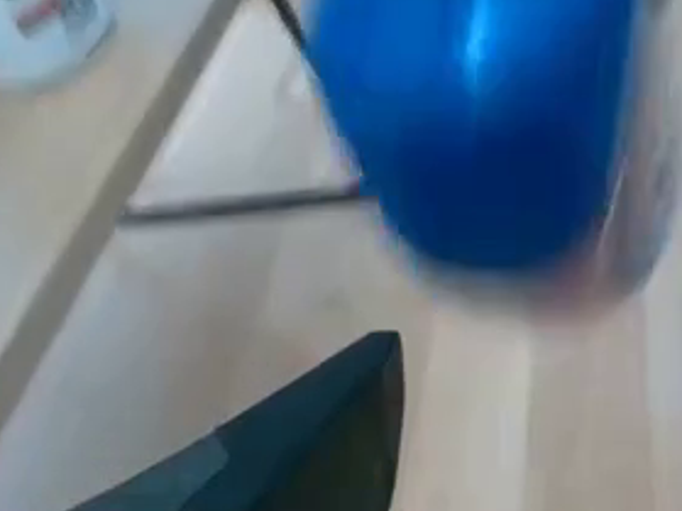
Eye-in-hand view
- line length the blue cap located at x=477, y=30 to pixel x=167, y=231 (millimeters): 427
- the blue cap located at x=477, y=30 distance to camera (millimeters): 61
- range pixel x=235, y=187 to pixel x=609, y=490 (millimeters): 284
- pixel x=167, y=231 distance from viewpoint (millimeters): 475
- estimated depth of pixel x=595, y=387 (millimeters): 294
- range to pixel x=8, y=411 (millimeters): 218
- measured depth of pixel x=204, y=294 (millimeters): 428
